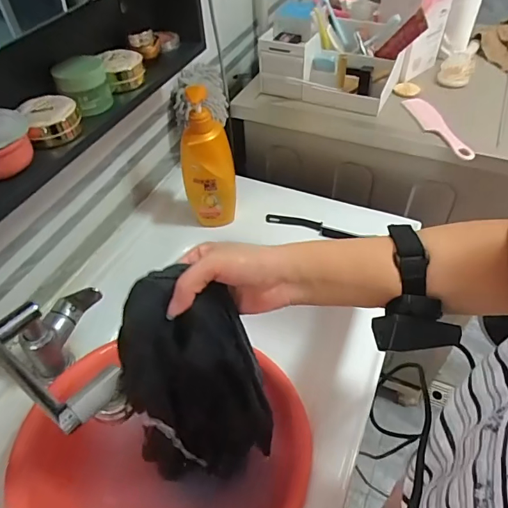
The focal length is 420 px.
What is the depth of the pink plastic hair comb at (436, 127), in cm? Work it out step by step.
Opposite edges: (410, 98), (466, 160)
Real size ≈ 15.4 cm
Size in the image = √((466 − 410)² + (160 − 98)²) = 84 px
Depth = focal length × real size / size in the image = 420 × 15.4 / 84 = 77.0 cm
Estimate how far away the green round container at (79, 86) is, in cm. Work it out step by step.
Opposite edges: (74, 56), (95, 115)
Real size ≈ 7.9 cm
Size in the image = √((95 − 74)² + (115 − 56)²) = 63 px
Depth = focal length × real size / size in the image = 420 × 7.9 / 63 = 52.7 cm
